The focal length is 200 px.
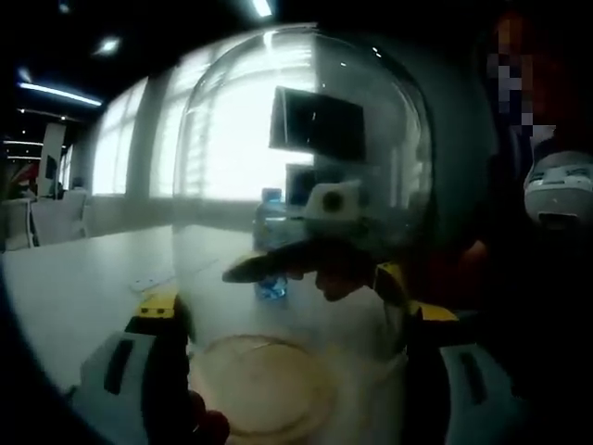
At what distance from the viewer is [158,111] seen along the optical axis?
5.764 feet

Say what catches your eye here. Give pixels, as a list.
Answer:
- white table [82, 277]
- clear domed glass cover [296, 185]
- blue-capped Mizone bottle [271, 247]

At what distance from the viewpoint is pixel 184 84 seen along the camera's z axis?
1.661 m

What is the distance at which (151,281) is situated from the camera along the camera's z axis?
33.3cm

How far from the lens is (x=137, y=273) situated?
34.8 cm

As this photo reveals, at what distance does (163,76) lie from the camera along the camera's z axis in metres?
1.746

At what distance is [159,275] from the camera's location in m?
0.368

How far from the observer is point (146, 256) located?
0.476 metres
